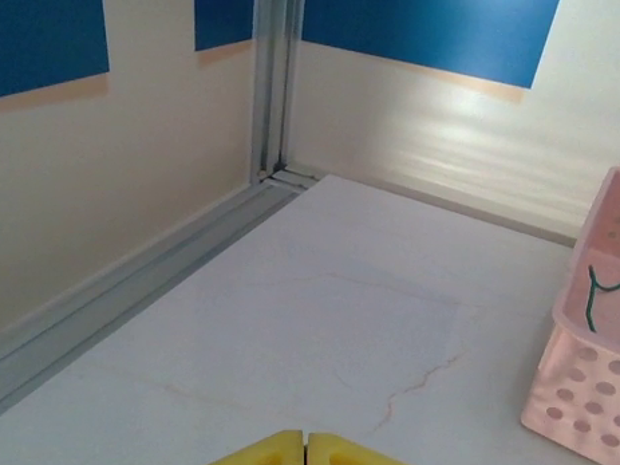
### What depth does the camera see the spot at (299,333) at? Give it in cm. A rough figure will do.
36

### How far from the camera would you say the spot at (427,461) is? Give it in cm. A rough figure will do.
28

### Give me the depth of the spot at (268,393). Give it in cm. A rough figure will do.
31

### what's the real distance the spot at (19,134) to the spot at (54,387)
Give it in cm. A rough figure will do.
17

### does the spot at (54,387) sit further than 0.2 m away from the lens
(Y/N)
Y

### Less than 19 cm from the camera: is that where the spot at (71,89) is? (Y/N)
N

